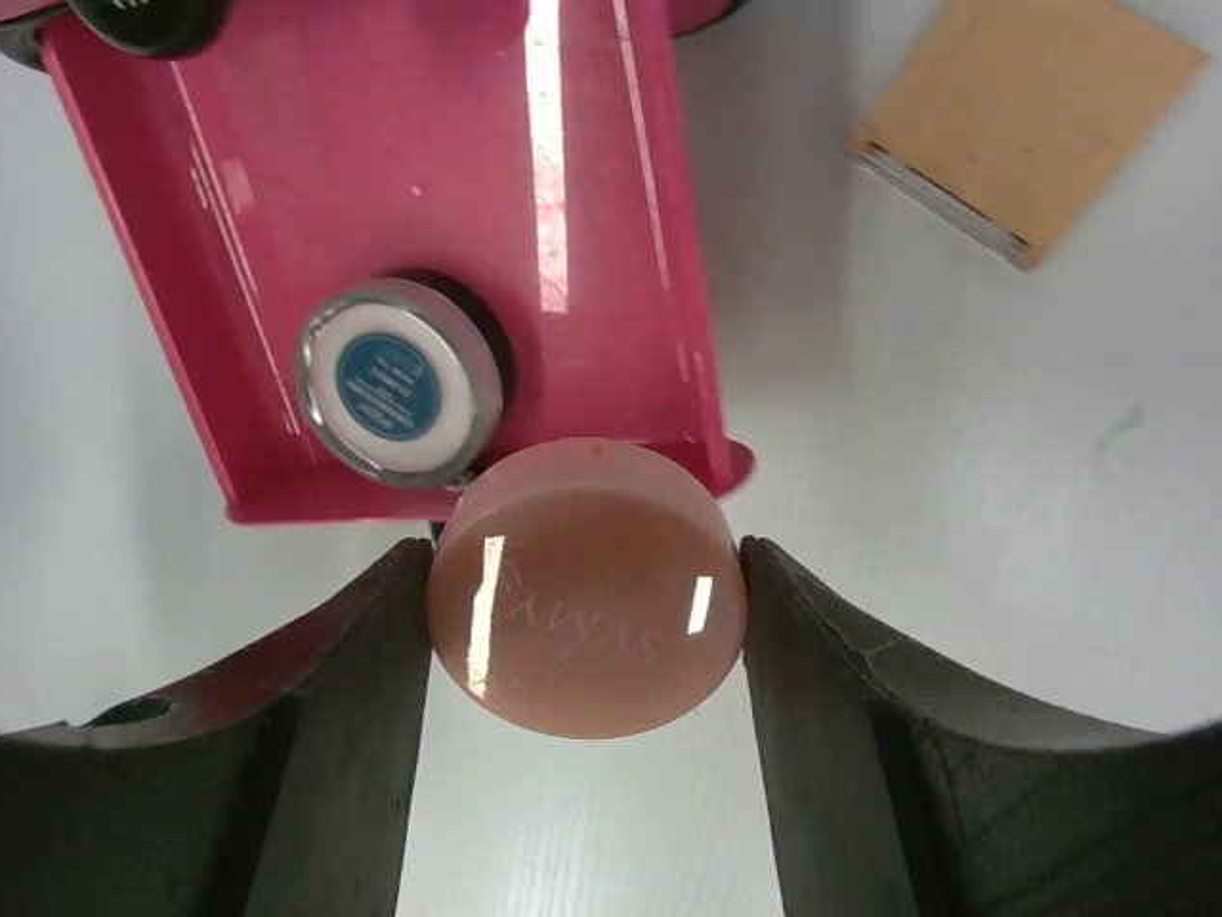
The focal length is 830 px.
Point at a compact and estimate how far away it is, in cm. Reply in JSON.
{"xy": [400, 377], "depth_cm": 24.3}
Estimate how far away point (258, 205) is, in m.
0.256
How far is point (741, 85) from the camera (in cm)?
26.2
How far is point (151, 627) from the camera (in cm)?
39.3
